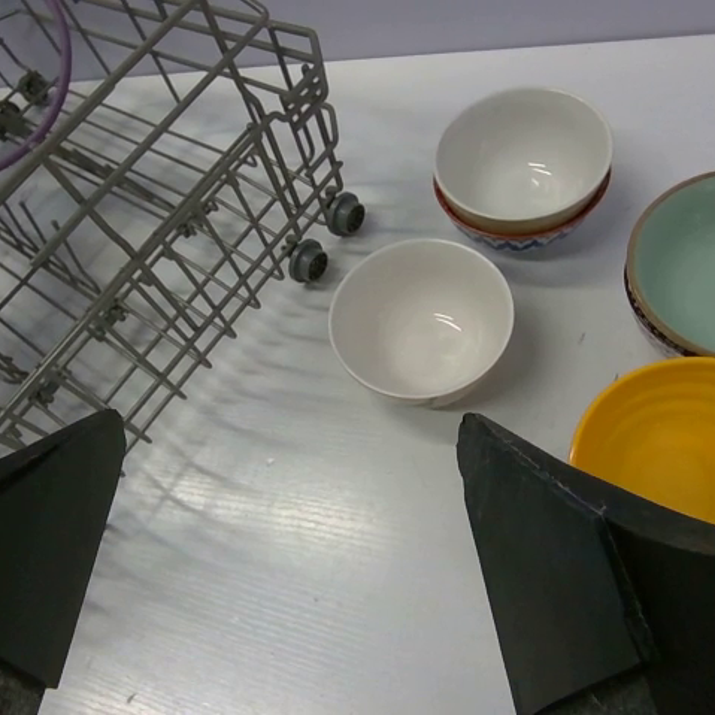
end effector to the orange-yellow bowl at pixel (678, 432) axial ... 9 cm
the orange-yellow bowl at pixel (678, 432) side relative to gripper (left/right) ... right
the pale green bowl at pixel (702, 244) distance from fingertips ... 33 cm
